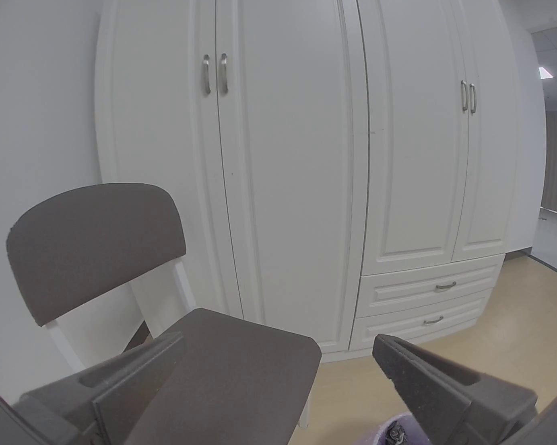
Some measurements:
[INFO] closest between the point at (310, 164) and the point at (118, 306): the point at (310, 164)
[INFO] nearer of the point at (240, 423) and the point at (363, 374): the point at (240, 423)
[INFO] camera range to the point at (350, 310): 26.8 inches
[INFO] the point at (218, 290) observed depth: 25.0 inches
